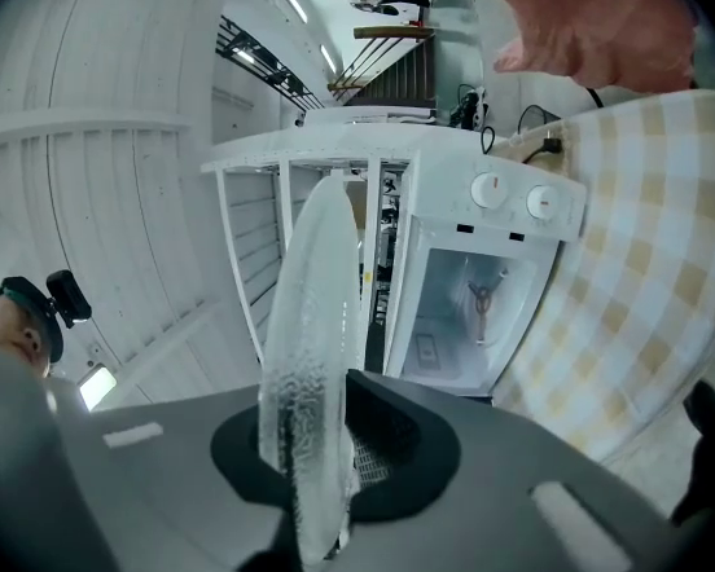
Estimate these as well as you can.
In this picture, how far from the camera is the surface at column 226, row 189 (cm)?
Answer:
88.8
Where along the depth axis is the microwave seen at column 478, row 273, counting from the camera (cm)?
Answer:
44.5
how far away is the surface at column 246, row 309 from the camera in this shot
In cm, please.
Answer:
127.1
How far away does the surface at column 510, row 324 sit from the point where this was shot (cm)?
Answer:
29.2
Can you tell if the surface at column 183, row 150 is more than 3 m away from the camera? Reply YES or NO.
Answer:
NO.
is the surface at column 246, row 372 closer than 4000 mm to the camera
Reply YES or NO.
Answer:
YES.
